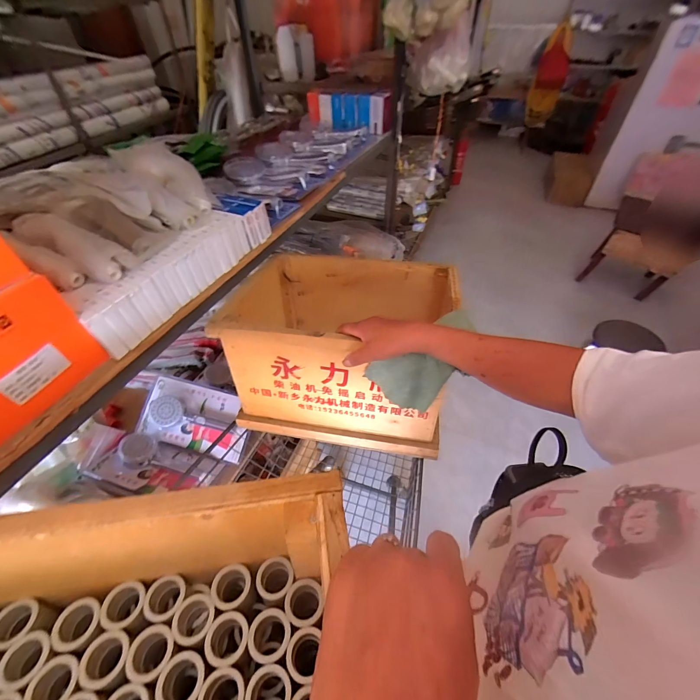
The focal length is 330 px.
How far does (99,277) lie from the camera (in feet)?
1.494

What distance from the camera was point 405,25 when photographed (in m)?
1.012

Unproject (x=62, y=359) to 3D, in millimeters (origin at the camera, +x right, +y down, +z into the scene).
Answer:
(-354, 12, 402)

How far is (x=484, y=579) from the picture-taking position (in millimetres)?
313

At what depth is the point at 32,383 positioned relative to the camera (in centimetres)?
37.9

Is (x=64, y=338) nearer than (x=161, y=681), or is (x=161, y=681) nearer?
(x=161, y=681)

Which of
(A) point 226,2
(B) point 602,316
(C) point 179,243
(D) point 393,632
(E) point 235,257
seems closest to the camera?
(D) point 393,632

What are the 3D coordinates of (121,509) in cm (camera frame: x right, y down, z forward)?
(-15.7, 11.0, 22.5)

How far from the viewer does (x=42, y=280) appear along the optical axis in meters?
0.365

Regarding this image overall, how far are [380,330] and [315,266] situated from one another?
1.180 feet

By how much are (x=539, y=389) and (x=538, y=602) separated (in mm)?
222

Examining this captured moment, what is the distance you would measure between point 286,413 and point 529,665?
1.642 feet

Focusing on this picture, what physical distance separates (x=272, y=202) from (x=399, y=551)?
731 mm

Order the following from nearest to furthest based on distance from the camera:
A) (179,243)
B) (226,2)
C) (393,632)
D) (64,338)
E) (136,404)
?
1. (393,632)
2. (64,338)
3. (179,243)
4. (136,404)
5. (226,2)

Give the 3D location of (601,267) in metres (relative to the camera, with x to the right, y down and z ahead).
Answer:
(1.613, -0.532, 2.095)

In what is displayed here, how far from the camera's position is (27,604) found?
0.879 feet

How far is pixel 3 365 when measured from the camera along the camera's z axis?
0.352 m

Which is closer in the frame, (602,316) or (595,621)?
(595,621)

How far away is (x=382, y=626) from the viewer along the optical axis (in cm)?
15.5

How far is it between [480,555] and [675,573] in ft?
0.706

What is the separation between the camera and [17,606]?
0.265 meters

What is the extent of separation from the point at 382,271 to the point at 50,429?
0.607 meters

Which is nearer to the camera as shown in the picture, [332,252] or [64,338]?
[64,338]
